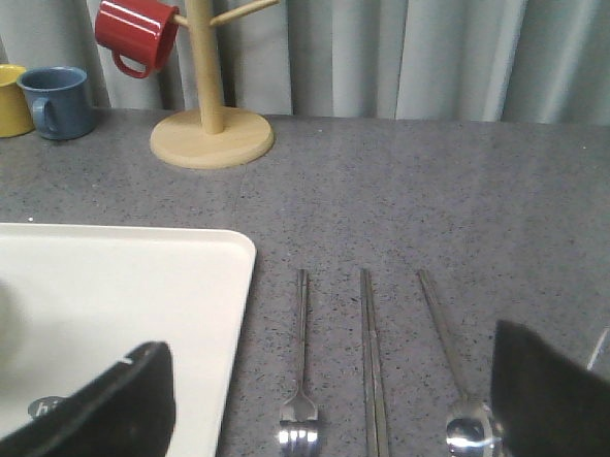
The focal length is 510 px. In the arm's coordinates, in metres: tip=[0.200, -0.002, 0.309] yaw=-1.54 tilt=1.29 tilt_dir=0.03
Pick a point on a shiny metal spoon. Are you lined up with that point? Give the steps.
Shiny metal spoon: at (473, 432)
Where the gripper would land if lowered vertically: below the picture
Error right in the picture ≈ 0.085 m
Error up in the picture ≈ 0.114 m
Picture right, in the arm's axes = (cos(yaw), sin(yaw)) = (cos(-1.54), sin(-1.54)) = (0.031, -1.000)
Picture up, in the arm's axes = (-sin(yaw), cos(yaw)) = (1.000, 0.031)
Move = error right × picture right + error up × picture up = 0.085 × (0.031, -1.000) + 0.114 × (1.000, 0.031) = (0.117, -0.081) m
Goal = tip + move = (0.200, -0.002) + (0.117, -0.081) = (0.317, -0.083) m
Distance to move = √(0.117² + (-0.081)²) = 0.142 m
Lined up (within 0.02 m)? 0.142 ≥ 0.02, so no
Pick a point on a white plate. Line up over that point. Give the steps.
White plate: at (88, 291)
Where the gripper would land if lowered vertically: below the picture
Error right in the picture ≈ -0.203 m
Error up in the picture ≈ 0.234 m
Picture right, in the arm's axes = (cos(yaw), sin(yaw)) = (cos(-1.54), sin(-1.54)) = (0.031, -1.000)
Picture up, in the arm's axes = (-sin(yaw), cos(yaw)) = (1.000, 0.031)
Move = error right × picture right + error up × picture up = -0.203 × (0.031, -1.000) + 0.234 × (1.000, 0.031) = (0.228, 0.210) m
Goal = tip + move = (0.200, -0.002) + (0.228, 0.210) = (0.428, 0.208) m
Distance to move = √(0.228² + 0.210²) = 0.310 m
Already lined up (within 0.02 m)? 0.310 ≥ 0.02, so no
